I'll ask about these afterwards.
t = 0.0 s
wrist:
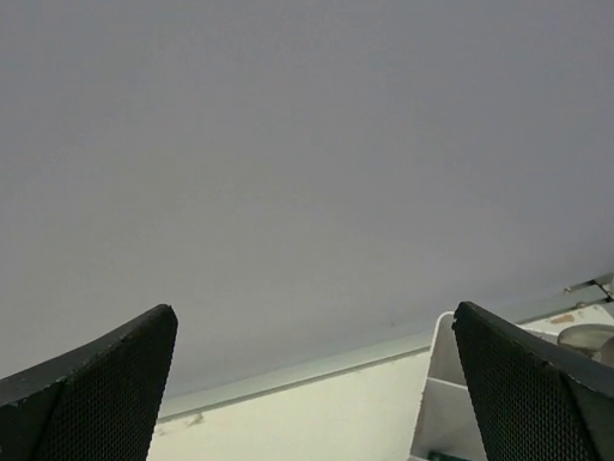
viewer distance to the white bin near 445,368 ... 370 millimetres
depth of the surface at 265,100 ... 346 millimetres
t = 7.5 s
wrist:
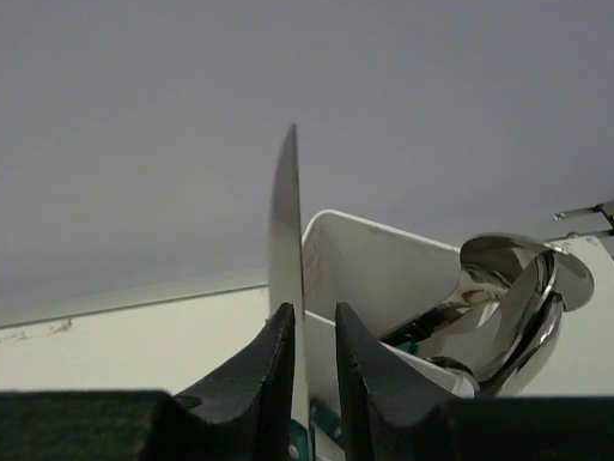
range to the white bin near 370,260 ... 242 millimetres
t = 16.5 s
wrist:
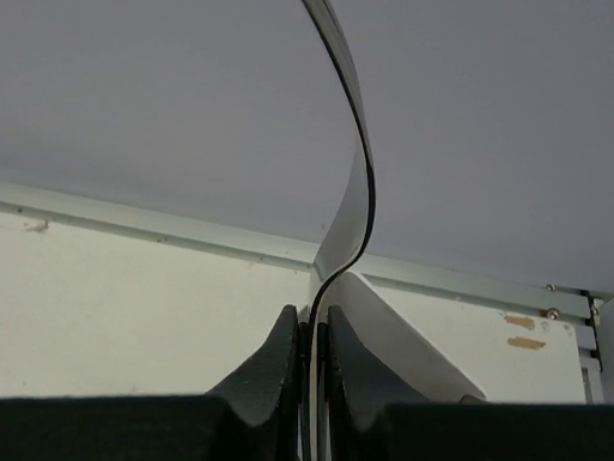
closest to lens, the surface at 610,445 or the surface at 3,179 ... the surface at 610,445
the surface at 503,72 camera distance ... 257 millimetres
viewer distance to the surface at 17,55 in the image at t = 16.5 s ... 300 millimetres
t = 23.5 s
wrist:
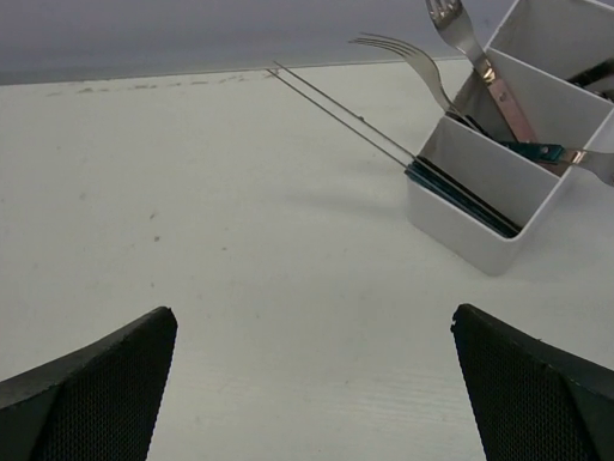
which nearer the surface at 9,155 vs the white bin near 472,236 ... the white bin near 472,236
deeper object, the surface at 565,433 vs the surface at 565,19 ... the surface at 565,19
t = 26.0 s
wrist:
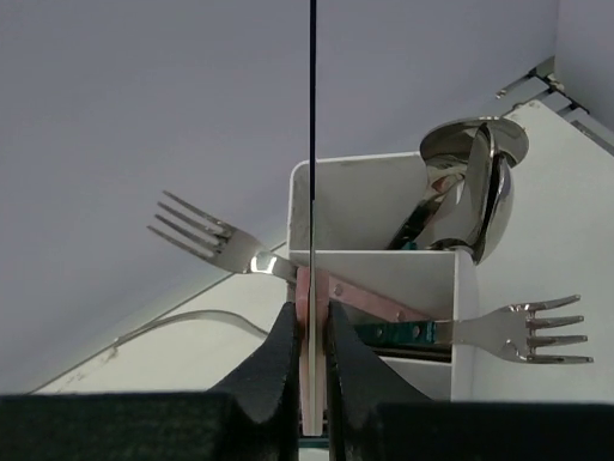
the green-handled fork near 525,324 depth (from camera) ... 183 millimetres
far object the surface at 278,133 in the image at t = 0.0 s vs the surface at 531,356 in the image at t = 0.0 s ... the surface at 278,133 in the image at t = 0.0 s
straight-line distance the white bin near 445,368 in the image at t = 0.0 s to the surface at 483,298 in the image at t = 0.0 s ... 177 millimetres
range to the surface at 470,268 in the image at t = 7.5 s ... 184 millimetres
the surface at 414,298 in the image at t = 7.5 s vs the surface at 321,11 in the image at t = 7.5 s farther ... the surface at 321,11 in the image at t = 7.5 s
